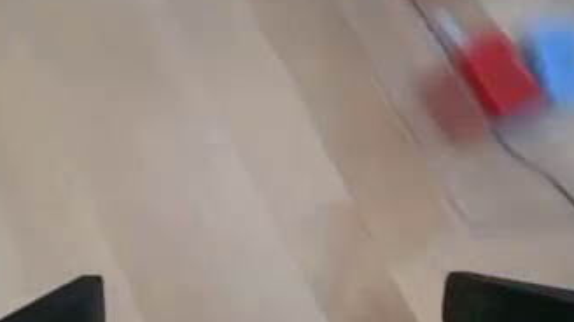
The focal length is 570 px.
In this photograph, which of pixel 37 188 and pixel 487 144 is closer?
pixel 37 188

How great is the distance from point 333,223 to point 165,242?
10.0cm

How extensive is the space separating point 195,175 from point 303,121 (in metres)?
0.07

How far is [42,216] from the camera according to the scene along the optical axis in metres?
0.31

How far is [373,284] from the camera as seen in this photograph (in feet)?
1.11

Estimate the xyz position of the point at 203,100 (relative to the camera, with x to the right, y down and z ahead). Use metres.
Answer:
(-0.051, -0.036, 0.348)

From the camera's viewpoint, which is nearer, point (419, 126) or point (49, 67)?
point (49, 67)

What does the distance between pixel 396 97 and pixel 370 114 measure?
21 millimetres

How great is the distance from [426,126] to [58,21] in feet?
0.78

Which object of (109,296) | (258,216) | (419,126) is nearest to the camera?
(109,296)

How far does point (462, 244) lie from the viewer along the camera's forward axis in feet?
1.16

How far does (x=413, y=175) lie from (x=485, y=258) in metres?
0.07

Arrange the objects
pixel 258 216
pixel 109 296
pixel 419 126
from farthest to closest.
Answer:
pixel 419 126 → pixel 258 216 → pixel 109 296

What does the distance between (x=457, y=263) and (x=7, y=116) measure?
11.10 inches

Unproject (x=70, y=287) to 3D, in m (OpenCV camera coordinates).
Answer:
(-0.038, 0.022, 0.096)

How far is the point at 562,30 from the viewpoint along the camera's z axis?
0.33m

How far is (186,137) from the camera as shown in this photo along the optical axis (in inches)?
13.37

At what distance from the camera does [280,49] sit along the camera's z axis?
0.37 m

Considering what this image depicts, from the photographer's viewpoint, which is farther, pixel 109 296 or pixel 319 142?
pixel 319 142

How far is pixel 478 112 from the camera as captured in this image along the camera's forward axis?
37.8 cm

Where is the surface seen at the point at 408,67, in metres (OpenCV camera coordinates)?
(0.076, -0.059, 0.379)

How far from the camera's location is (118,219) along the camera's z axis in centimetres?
31.9

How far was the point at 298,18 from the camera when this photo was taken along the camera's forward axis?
1.226ft
